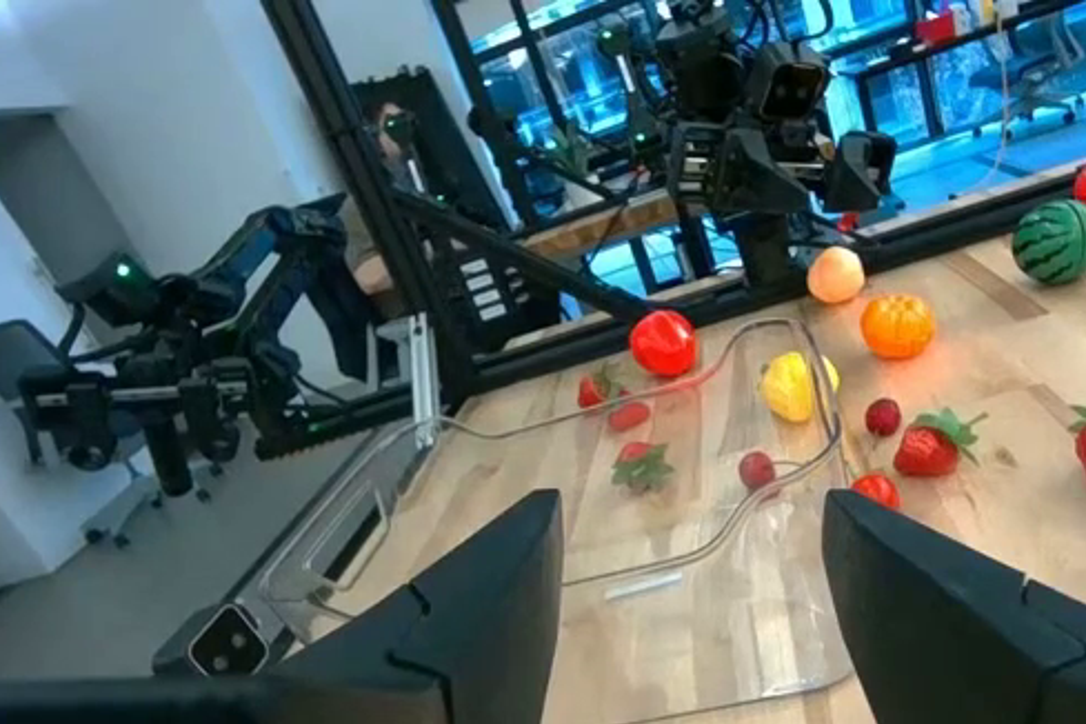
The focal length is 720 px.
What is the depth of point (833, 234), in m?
0.758
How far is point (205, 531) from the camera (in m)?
2.725
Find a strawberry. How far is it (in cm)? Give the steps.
Position in the image: (940, 436)
Edges: (934, 475), (943, 409)
Size in pixels = sqrt((943 - 934)**2 + (475 - 409)**2) = 67 px
Actual size ~ 3.7 cm
Distance = focal length * actual size / size in pixels = 720 * 3.7 / 67 = 39.8 cm
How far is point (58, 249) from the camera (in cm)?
337.1
